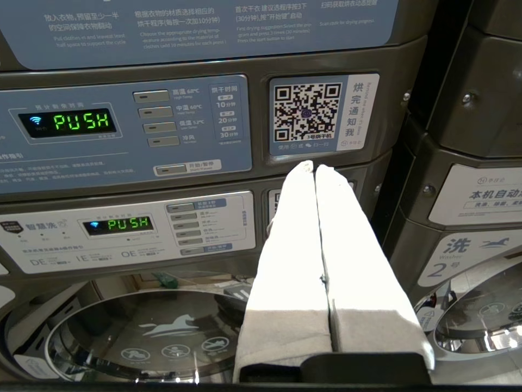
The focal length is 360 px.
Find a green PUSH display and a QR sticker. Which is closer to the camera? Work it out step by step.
Green PUSH display: pixel (81, 121), depth ≈ 30.1 cm
QR sticker: pixel (308, 111), depth ≈ 33.7 cm
Comparison: 30.1 < 33.7
Answer: green PUSH display
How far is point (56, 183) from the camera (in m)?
0.34
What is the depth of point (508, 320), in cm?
80.9
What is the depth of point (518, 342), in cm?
89.1
